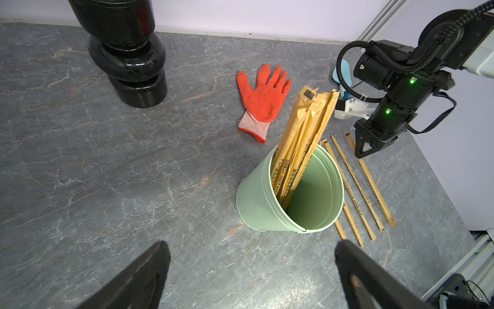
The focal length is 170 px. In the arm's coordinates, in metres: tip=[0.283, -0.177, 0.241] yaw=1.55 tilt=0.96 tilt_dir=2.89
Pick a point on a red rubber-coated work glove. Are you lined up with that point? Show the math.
Red rubber-coated work glove: at (263, 100)
Where the gripper would land if lowered vertically: (207, 244)
Error right in the picture ≈ 0.101 m
Error up in the picture ≈ 0.295 m
Picture right, in the arm's axes = (cos(yaw), sin(yaw)) = (cos(1.55), sin(1.55)) = (0.021, 1.000)
Picture up, in the arm's axes = (-sin(yaw), cos(yaw)) = (-1.000, 0.021)
Move = error right · picture right + error up · picture up = 0.101 · (0.021, 1.000) + 0.295 · (-1.000, 0.021) = (-0.293, 0.107) m
Goal = tip + move = (0.283, -0.177) + (-0.293, 0.107) = (-0.010, -0.070) m
Length of the move = √((-0.293)² + 0.107²) = 0.312 m
Lined up (within 0.02 m)? 0.312 ≥ 0.02, so no
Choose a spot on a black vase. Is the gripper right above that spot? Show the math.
Black vase: at (125, 48)
Where the gripper would land if lowered vertically: (207, 244)
Error right in the picture ≈ -0.148 m
Error up in the picture ≈ 0.230 m
Picture right, in the arm's axes = (cos(yaw), sin(yaw)) = (cos(1.55), sin(1.55)) = (0.021, 1.000)
Picture up, in the arm's axes = (-sin(yaw), cos(yaw)) = (-1.000, 0.021)
Move = error right · picture right + error up · picture up = -0.148 · (0.021, 1.000) + 0.230 · (-1.000, 0.021) = (-0.233, -0.143) m
Goal = tip + move = (0.283, -0.177) + (-0.233, -0.143) = (0.050, -0.320) m
Length of the move = √((-0.233)² + (-0.143)²) = 0.273 m
Lined up (within 0.02 m)? 0.273 ≥ 0.02, so no
